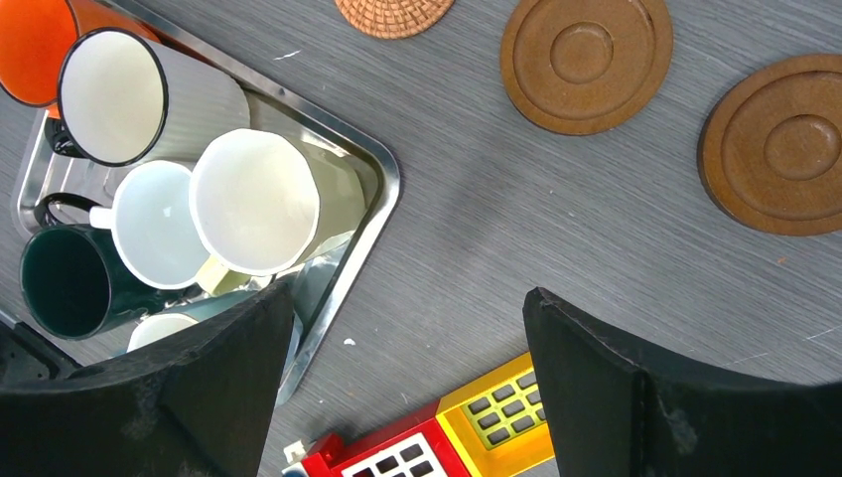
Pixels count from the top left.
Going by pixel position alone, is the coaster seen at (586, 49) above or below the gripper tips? Above.
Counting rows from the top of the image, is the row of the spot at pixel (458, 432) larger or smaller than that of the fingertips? Larger.
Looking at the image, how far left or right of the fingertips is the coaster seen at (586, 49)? Right by 12.0 cm.
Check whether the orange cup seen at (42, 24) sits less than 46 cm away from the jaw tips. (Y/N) Y.
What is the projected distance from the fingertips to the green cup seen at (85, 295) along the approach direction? About 11.5 cm.
